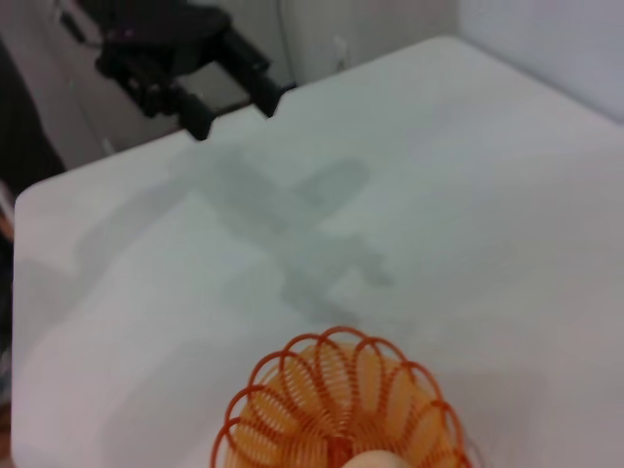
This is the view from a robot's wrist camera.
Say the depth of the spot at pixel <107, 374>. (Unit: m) 0.468 metres
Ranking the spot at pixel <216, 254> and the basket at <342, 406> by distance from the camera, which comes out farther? The spot at pixel <216, 254>
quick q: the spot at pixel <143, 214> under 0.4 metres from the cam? No
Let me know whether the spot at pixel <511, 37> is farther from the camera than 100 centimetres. No
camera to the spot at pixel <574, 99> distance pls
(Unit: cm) 65.5 centimetres
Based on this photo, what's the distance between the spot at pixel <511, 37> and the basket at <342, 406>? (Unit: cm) 54.7 centimetres
